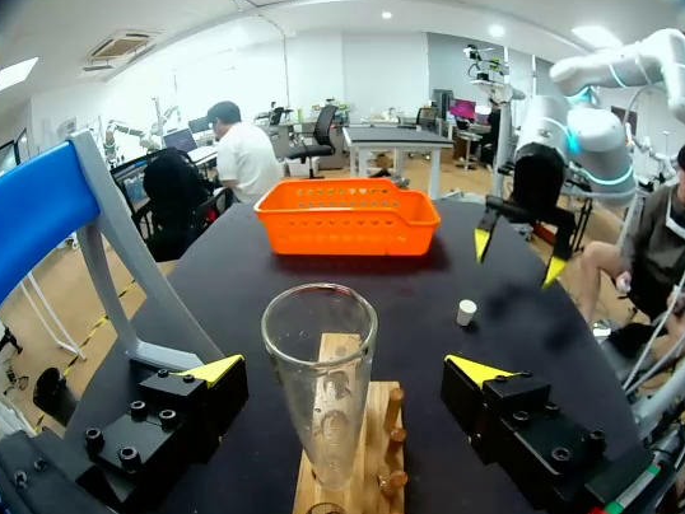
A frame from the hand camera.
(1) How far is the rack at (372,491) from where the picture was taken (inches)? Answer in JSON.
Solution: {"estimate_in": 5.8}
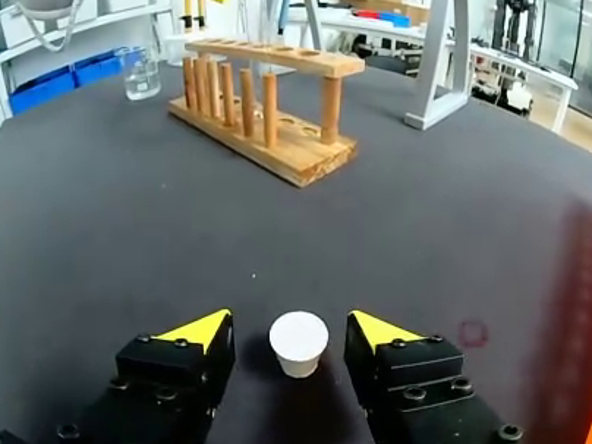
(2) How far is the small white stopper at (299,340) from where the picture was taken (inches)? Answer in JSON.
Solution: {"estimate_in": 4.2}
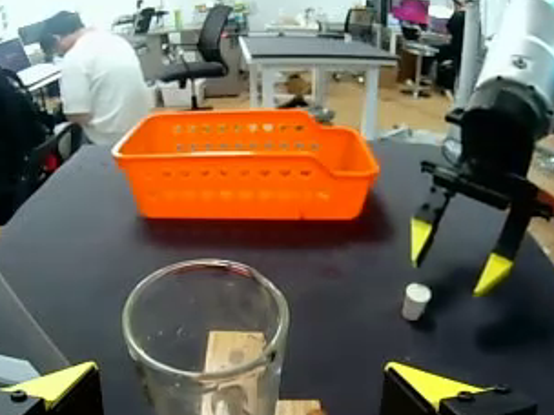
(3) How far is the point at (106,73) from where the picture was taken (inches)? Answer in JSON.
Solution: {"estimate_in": 58.9}
